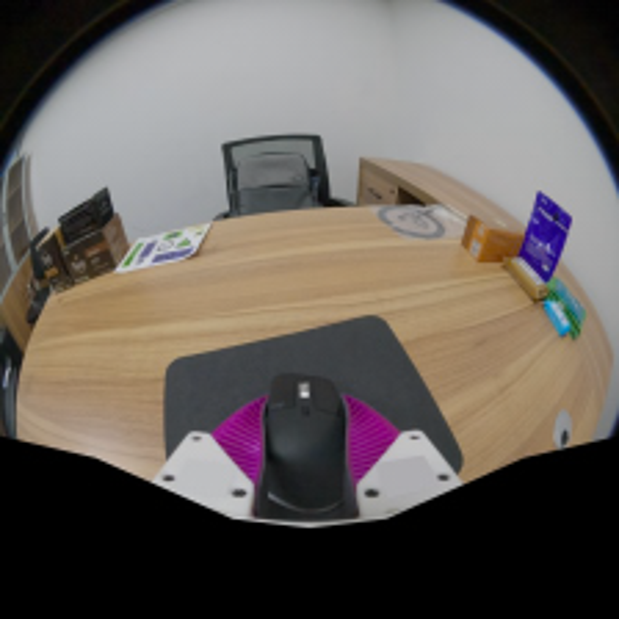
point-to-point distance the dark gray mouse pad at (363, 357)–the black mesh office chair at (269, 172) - 78.9 cm
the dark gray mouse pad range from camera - 24.0 cm
